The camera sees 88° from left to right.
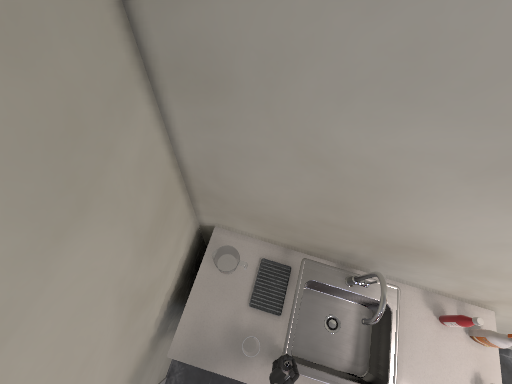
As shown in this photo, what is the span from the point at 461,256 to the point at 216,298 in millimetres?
1007

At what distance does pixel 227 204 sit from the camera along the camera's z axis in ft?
3.62

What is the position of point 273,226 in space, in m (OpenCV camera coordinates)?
(0.077, 0.152, 1.181)

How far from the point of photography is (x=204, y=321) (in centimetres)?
123.2

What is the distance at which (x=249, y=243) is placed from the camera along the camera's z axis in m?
1.41

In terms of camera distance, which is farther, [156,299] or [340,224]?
[156,299]

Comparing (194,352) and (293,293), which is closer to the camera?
(194,352)

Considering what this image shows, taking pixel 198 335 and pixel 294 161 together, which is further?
pixel 198 335

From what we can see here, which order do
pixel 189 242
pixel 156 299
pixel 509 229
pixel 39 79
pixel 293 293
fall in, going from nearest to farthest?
pixel 39 79
pixel 509 229
pixel 156 299
pixel 293 293
pixel 189 242

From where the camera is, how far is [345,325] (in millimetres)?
1433

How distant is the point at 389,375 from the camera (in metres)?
1.20

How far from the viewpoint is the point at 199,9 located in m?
0.42

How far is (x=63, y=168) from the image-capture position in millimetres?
422

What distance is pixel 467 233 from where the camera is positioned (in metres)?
0.78

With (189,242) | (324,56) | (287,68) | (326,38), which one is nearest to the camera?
(326,38)

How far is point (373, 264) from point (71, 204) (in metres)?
1.22

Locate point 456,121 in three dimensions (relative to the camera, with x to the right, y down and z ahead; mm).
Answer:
(347, -122, 462)

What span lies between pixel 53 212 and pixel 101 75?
0.777 ft

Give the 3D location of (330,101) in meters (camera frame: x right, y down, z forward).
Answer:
(0.139, -0.169, 0.500)

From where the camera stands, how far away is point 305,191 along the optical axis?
32.51 inches

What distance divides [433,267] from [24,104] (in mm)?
1317

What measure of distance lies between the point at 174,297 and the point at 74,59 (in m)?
1.30

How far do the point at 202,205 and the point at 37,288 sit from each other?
2.540 feet
